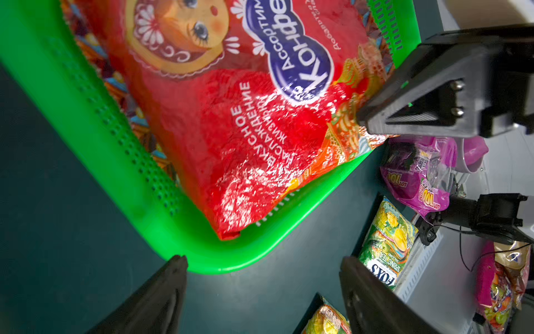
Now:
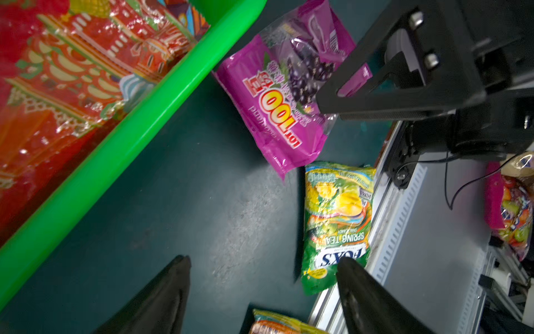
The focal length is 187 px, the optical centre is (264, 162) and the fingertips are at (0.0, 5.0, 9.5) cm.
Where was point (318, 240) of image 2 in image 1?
[375, 250]
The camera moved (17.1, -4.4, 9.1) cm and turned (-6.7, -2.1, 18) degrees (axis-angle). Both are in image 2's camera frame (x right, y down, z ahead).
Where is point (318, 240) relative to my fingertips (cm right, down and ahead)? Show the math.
Match in image 1: (375, 250)
Lens distortion: small
Corrected for the turn = (375, 250) rotated by (6.7, 2.1, -18) degrees = (399, 188)
Disparity in x = 399 - 318 = 81 px
Pixels from centre = 399 - 264 = 135 px
Depth = (focal length * move right - pixels from centre * move ahead) / disparity = (187 * 17.1 - 135 * 9.1) / 81 = (3197.7 - 1228.5) / 81 = 1969.2 / 81 = 24.3 cm
Right of the camera ~ 7.0 cm
Down from the camera ~ 9.5 cm
Offset = (right, down, depth) - fingertips = (7.0, 9.5, 24.3) - (0.0, 5.0, 9.5) = (7.0, 4.5, 14.8) cm
If I closed now, would that point be between the fingertips? no
